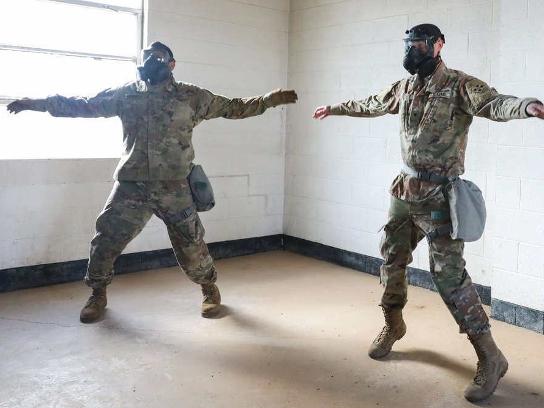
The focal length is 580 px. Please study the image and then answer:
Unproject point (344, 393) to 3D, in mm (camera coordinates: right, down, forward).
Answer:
(373, 976, 2977)

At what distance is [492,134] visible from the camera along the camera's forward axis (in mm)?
4330

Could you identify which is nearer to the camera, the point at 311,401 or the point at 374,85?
the point at 311,401

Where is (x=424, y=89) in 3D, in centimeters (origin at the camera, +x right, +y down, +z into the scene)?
(82, -62, 309)

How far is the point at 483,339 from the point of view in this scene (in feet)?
9.78

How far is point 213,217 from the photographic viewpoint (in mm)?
5729

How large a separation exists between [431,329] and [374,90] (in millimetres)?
2268

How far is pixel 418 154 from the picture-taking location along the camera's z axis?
10.1 ft

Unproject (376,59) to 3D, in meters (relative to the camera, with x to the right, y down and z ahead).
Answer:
(0.93, -1.30, 5.18)

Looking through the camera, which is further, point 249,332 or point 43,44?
point 43,44

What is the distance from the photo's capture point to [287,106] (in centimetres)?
619

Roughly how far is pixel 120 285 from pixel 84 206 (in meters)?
0.74

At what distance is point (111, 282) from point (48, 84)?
1.73 metres

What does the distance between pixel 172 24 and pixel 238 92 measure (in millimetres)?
937

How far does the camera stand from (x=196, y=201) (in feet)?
13.2

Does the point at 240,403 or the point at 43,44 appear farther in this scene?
the point at 43,44

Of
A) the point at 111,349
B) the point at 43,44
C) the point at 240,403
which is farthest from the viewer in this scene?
the point at 43,44

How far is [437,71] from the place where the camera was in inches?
121

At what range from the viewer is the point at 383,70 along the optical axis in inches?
201

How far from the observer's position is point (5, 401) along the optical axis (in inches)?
111

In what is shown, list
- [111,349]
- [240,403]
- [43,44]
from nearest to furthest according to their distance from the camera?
[240,403] → [111,349] → [43,44]

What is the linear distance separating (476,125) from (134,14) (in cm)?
308

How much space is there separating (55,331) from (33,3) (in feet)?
8.59
